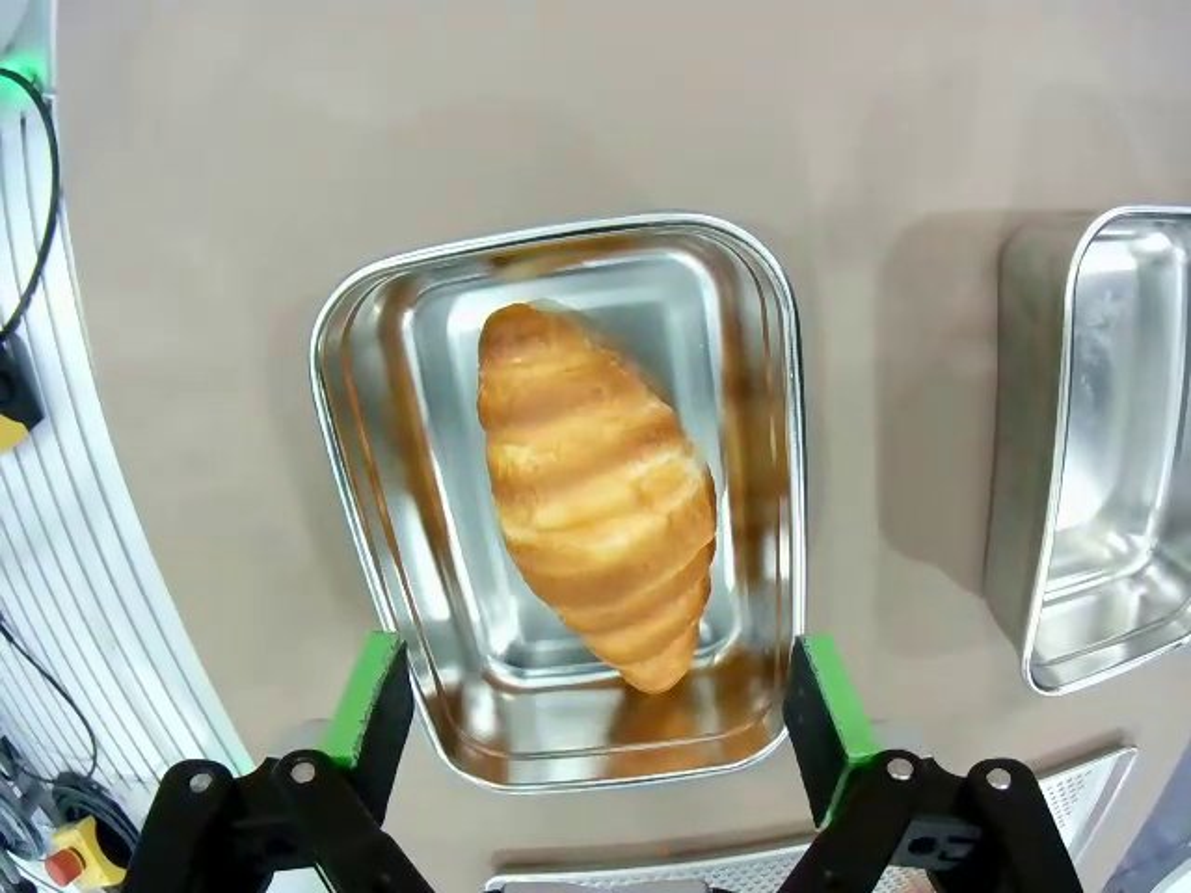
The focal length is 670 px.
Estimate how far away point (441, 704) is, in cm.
22.2
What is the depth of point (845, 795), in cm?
8.5
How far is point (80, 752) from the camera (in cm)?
50.5
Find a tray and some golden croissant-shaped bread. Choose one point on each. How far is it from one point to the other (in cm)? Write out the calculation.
Tray: at (527, 715), depth ≈ 24.9 cm
Golden croissant-shaped bread: at (602, 484), depth ≈ 18.9 cm
Gap across the image ≈ 9.7 cm
Depth gap = 24.9 − 18.9 = 6.0 cm
Distance = √(gap across the image² + depth gap²) = √(9.7² + 6.0²) = 11.4 cm
